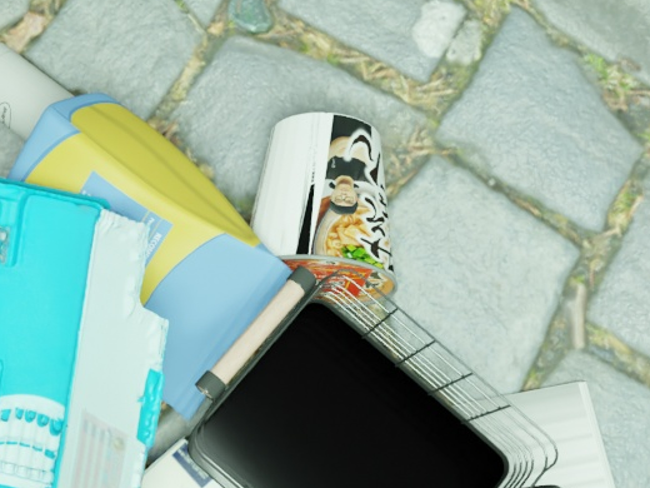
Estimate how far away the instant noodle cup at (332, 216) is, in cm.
88.1
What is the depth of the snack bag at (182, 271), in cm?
84.6
